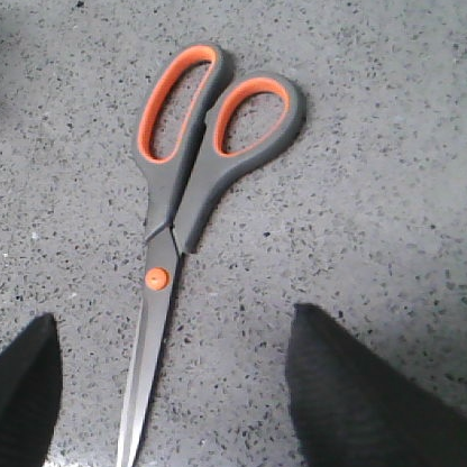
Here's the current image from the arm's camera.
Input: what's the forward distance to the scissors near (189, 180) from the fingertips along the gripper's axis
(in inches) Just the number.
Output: 5.5
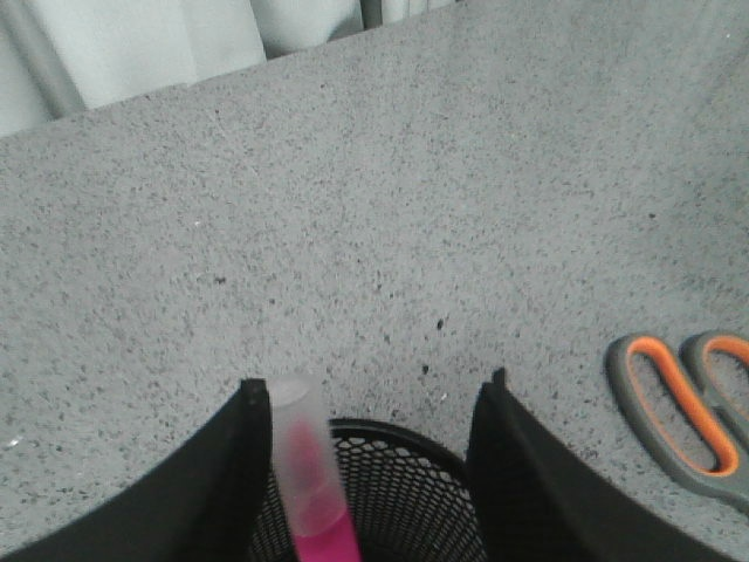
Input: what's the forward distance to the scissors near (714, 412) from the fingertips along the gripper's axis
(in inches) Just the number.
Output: 4.5
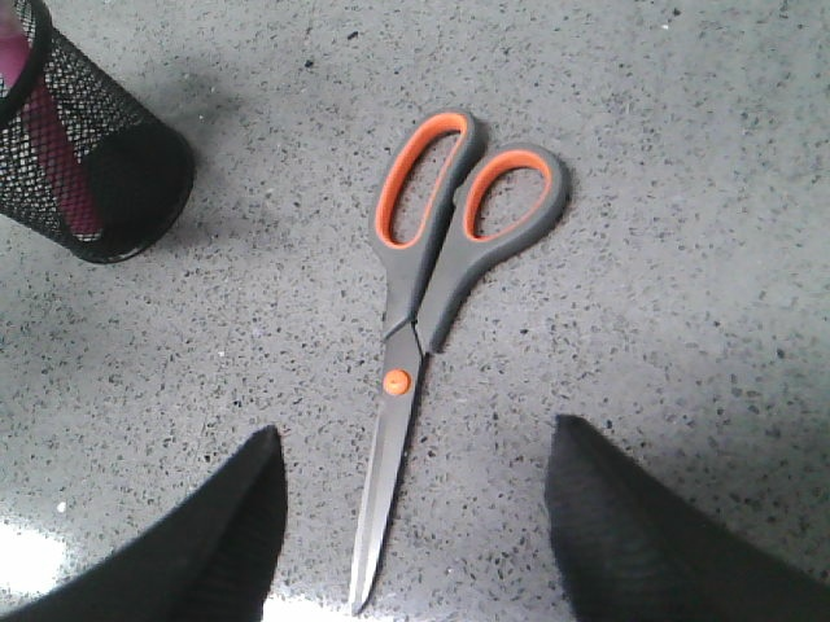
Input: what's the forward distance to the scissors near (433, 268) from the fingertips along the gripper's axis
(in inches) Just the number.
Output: 5.7
